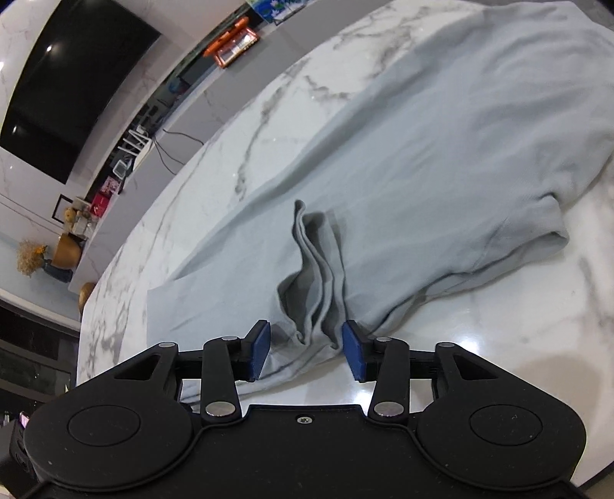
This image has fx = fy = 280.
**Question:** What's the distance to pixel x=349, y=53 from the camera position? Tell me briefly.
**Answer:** Along the camera's viewing axis, pixel x=349, y=53 is 31 centimeters out.

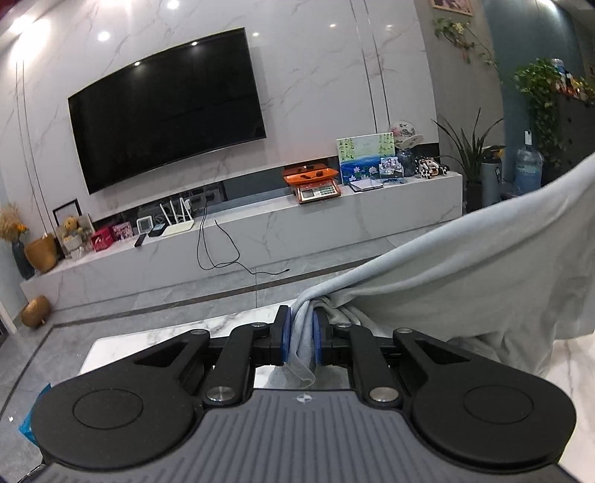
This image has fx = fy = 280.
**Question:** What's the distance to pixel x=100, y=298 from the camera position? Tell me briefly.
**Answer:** Along the camera's viewing axis, pixel x=100, y=298 is 147 centimeters out.

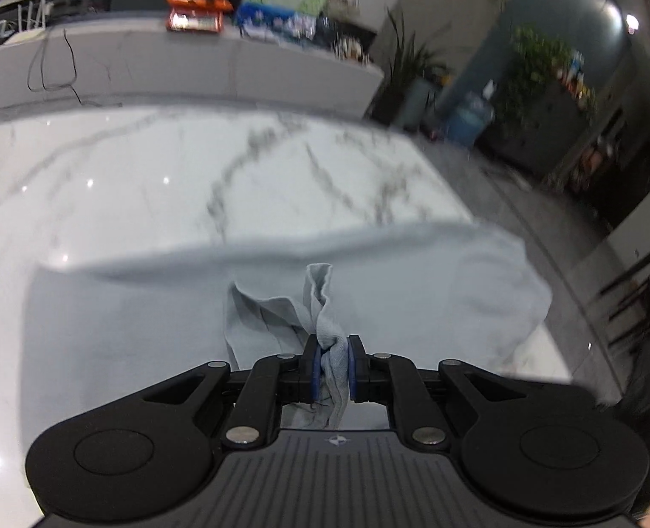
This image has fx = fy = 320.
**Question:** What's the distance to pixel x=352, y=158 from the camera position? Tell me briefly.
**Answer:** Along the camera's viewing axis, pixel x=352, y=158 is 43 centimeters out.

